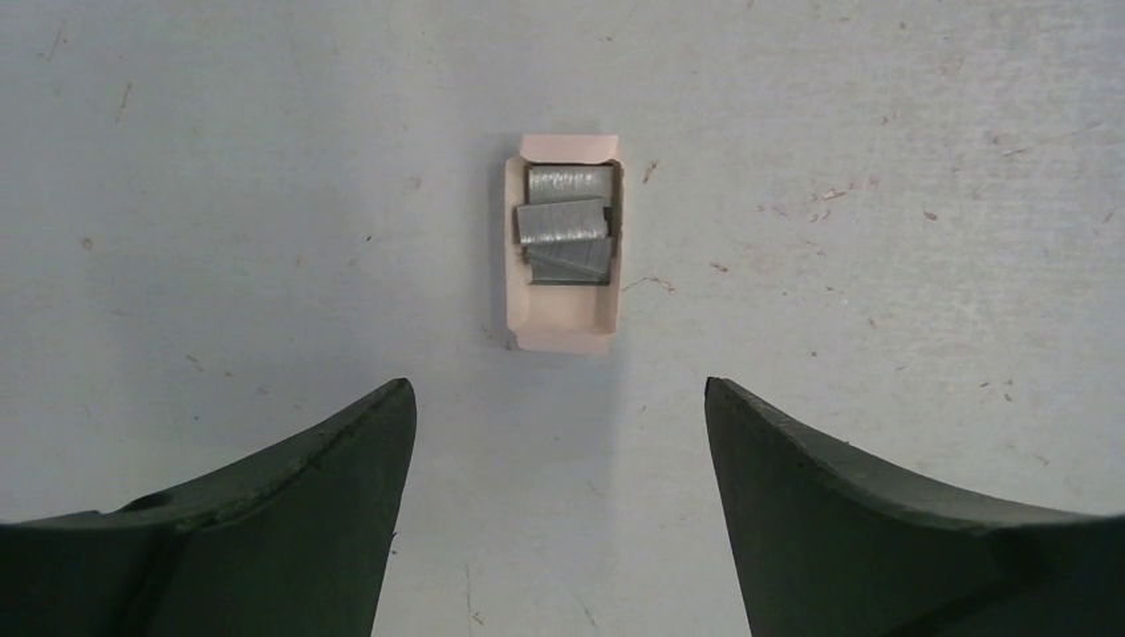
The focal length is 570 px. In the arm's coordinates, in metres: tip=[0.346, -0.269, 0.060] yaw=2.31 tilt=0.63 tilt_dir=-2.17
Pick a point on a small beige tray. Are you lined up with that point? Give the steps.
Small beige tray: pixel (560, 315)
Spot straight below the gripper: (581, 343)
Gap right in the picture ≈ -0.009 m
Gap up in the picture ≈ 0.007 m
Picture right, in the arm's axes = (cos(yaw), sin(yaw)) = (cos(2.31), sin(2.31)) = (-0.674, 0.739)
Picture up, in the arm's axes = (-sin(yaw), cos(yaw)) = (-0.739, -0.674)
Move = gap right × picture right + gap up × picture up = -0.009 × (-0.674, 0.739) + 0.007 × (-0.739, -0.674) = (0.001, -0.011) m
New position = tip + move = (0.346, -0.269) + (0.001, -0.011) = (0.347, -0.280) m
Length of the move = √(0.001² + (-0.011)²) = 0.011 m
Lined up (within 0.02 m)? 0.011 < 0.02, so yes
